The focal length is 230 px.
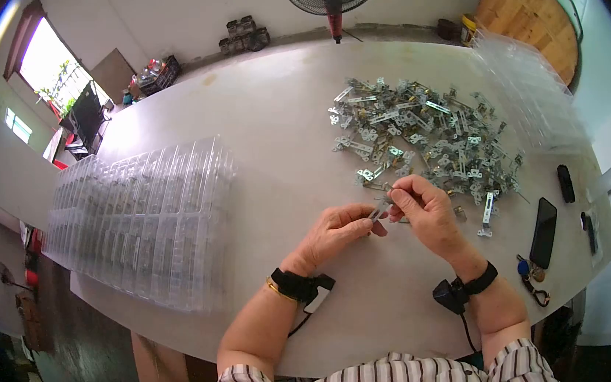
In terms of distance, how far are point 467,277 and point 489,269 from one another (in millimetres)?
38

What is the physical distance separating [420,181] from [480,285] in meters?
0.194

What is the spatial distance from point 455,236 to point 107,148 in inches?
47.78

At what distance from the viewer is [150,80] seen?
2.083 m

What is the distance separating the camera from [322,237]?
12.74 inches

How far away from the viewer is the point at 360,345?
313 mm

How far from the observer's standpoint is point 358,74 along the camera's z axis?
568 millimetres

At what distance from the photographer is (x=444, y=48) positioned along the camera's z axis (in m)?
0.581

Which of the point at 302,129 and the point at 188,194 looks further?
the point at 302,129

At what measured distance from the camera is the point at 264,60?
2.211 feet

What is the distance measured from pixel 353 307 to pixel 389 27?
2.542 m

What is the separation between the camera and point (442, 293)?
0.902ft

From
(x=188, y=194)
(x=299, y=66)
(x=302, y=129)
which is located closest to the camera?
(x=188, y=194)

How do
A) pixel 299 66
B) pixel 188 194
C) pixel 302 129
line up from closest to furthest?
pixel 188 194 < pixel 302 129 < pixel 299 66

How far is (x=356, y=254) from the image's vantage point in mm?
378

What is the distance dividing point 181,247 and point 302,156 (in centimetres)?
31.7

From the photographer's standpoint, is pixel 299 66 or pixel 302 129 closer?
pixel 302 129

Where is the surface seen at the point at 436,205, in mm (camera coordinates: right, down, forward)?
(176, 21, 270)

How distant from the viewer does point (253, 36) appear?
6.481 ft

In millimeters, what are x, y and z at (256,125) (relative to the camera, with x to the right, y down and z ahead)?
(-126, -166, 552)

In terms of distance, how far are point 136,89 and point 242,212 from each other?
3.003 meters

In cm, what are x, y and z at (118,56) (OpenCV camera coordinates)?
(-285.7, -201.5, 208.3)
